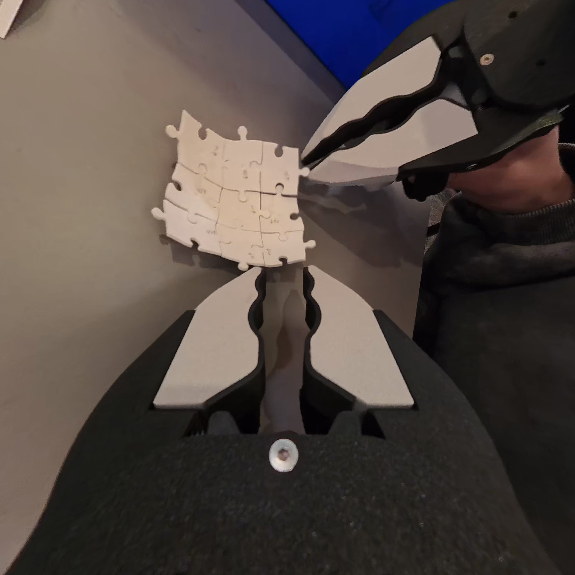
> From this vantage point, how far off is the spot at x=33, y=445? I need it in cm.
9.4 centimeters
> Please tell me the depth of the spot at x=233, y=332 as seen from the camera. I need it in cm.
8.3 centimeters
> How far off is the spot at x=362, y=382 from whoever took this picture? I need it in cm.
6.8 centimeters
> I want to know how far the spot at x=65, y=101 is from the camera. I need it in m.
0.118 meters
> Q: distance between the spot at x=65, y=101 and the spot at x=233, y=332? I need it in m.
0.144 meters
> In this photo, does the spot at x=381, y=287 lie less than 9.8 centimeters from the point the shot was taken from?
No
